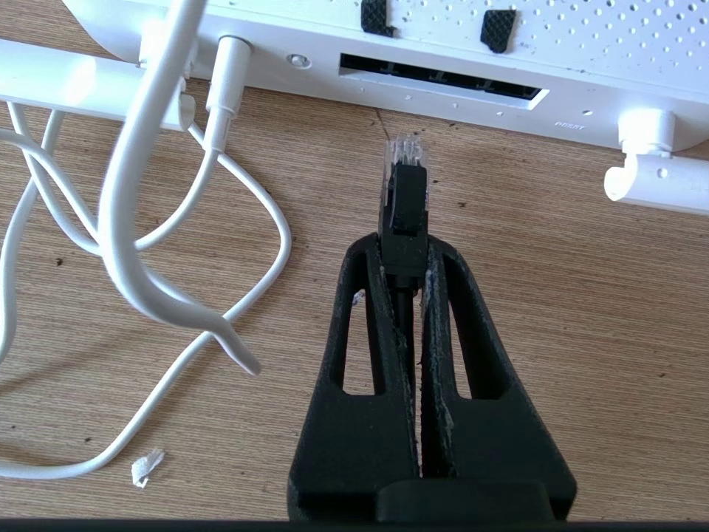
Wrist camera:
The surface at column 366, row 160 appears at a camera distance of 16 cm.
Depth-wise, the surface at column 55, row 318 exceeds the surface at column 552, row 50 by 2 cm.
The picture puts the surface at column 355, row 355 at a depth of 15 cm.
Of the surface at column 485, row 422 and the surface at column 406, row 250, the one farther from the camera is the surface at column 406, row 250.
